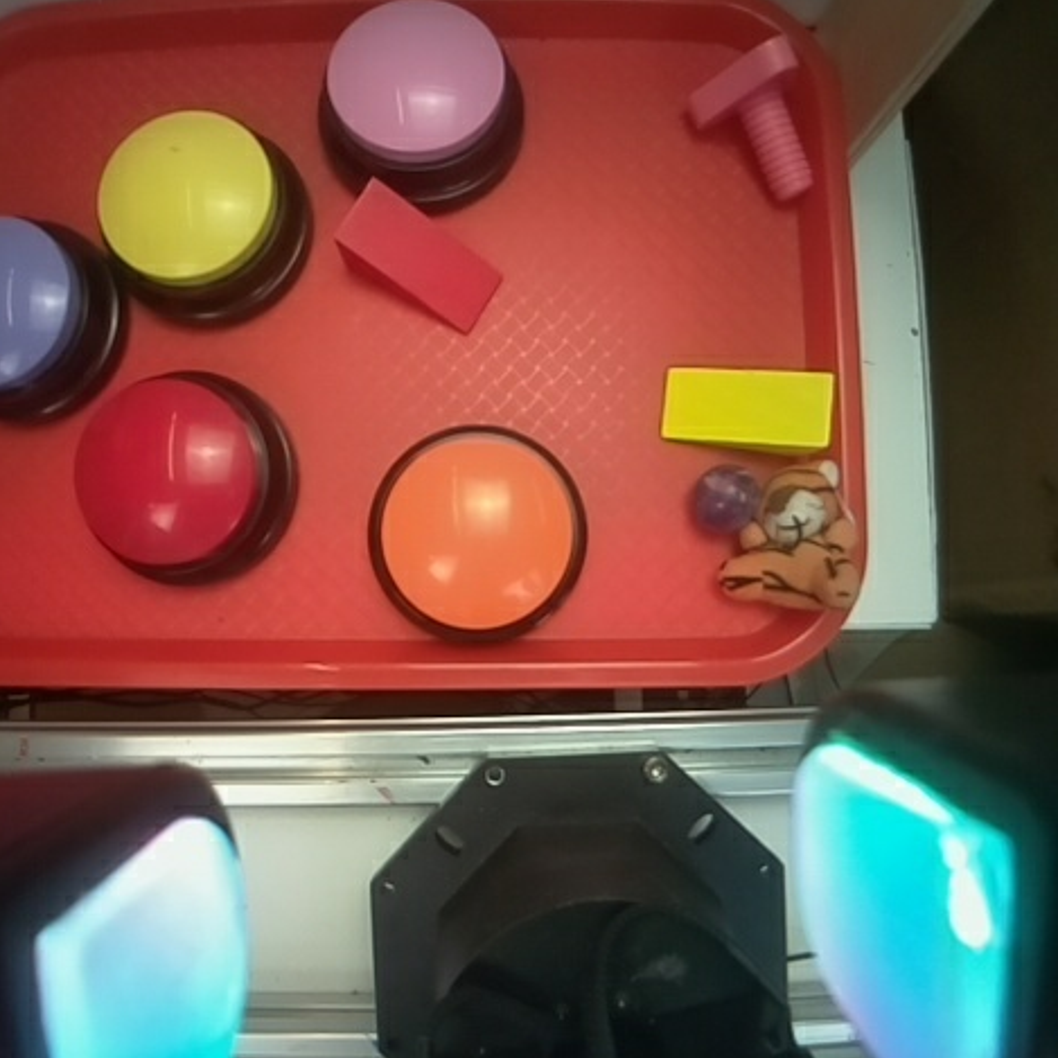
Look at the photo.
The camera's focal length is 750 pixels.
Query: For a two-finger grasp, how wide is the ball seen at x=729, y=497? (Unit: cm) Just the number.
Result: 2.6
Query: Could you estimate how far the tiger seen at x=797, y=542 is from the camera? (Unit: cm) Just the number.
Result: 28.9
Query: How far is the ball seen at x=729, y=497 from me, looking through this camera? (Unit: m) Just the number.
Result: 0.293
